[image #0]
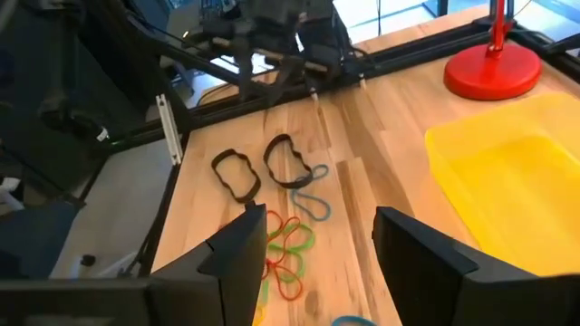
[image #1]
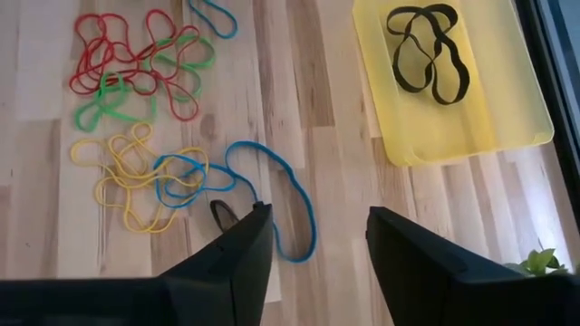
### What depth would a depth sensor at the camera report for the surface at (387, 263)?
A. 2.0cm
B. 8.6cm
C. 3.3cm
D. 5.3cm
B

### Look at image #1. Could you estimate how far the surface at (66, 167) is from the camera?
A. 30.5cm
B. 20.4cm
A

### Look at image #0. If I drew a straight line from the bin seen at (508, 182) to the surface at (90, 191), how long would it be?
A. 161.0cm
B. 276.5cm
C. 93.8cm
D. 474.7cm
B

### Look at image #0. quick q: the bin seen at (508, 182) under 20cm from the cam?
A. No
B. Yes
A

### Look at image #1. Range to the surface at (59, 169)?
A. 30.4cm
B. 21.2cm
A

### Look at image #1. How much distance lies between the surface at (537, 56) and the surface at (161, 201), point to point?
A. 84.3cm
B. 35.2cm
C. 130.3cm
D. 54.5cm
D

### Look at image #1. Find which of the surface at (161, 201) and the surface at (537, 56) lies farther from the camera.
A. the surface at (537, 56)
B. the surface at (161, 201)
A

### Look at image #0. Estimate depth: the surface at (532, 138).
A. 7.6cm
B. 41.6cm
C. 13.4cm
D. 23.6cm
B

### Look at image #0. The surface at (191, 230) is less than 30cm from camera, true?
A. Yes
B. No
B

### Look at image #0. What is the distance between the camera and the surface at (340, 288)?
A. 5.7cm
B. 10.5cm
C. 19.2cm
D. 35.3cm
D

